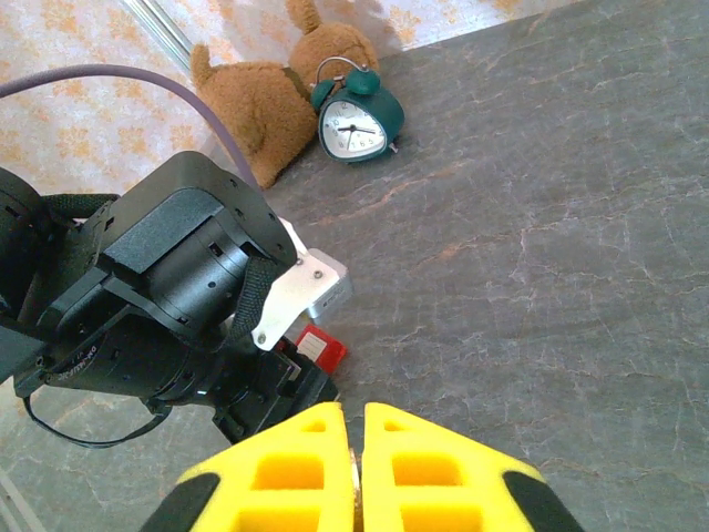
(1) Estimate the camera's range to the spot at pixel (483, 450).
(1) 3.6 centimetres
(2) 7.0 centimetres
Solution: 2
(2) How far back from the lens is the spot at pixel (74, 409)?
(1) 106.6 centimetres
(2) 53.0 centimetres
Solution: 2
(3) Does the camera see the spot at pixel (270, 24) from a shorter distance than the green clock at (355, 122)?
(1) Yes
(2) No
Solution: 2
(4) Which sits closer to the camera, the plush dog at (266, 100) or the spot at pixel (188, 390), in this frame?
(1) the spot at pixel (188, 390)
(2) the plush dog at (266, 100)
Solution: 1
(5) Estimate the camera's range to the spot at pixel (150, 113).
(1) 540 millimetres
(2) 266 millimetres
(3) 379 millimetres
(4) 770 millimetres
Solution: 4
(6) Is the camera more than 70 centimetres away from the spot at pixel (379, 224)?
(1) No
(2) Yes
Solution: 1
